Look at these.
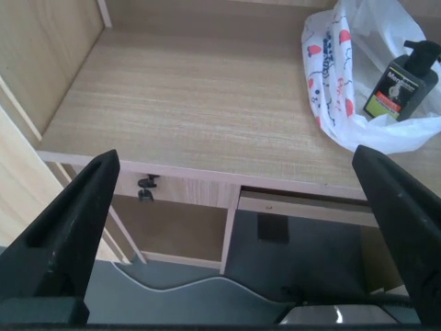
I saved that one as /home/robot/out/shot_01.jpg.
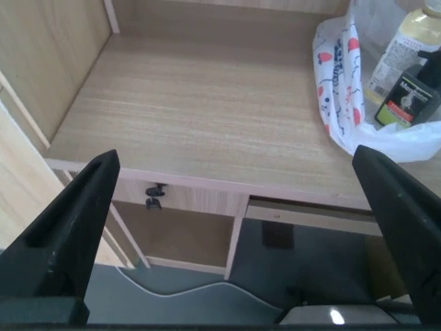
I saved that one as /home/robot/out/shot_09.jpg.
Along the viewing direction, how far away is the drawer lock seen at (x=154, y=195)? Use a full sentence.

Looking through the camera, the drawer lock seen at (x=154, y=195) is about 489 millimetres away.

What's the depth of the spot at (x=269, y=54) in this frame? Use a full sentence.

Relative to the camera, the spot at (x=269, y=54) sits at a depth of 615 millimetres.

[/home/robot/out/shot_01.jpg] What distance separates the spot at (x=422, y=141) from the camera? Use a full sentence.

The range from the camera to the spot at (x=422, y=141) is 436 millimetres.

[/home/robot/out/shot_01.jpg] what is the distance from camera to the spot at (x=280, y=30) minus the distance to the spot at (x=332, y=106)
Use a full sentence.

With the spot at (x=332, y=106) set to zero depth, the spot at (x=280, y=30) sits at 188 millimetres.

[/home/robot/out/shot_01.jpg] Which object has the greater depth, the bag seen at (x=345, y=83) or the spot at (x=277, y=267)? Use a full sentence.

Measured from the camera, the farther of the bag seen at (x=345, y=83) and the spot at (x=277, y=267) is the spot at (x=277, y=267).

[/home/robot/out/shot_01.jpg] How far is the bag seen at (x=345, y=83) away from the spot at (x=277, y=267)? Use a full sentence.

The bag seen at (x=345, y=83) and the spot at (x=277, y=267) are 798 millimetres apart.

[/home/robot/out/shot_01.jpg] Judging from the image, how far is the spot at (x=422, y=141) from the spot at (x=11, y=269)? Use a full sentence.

The segment joining the spot at (x=422, y=141) and the spot at (x=11, y=269) has a length of 501 millimetres.

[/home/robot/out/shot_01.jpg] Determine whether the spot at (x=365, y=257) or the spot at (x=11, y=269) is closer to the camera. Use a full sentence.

Between the spot at (x=11, y=269) and the spot at (x=365, y=257), the nearer to the camera turns out to be the spot at (x=11, y=269).

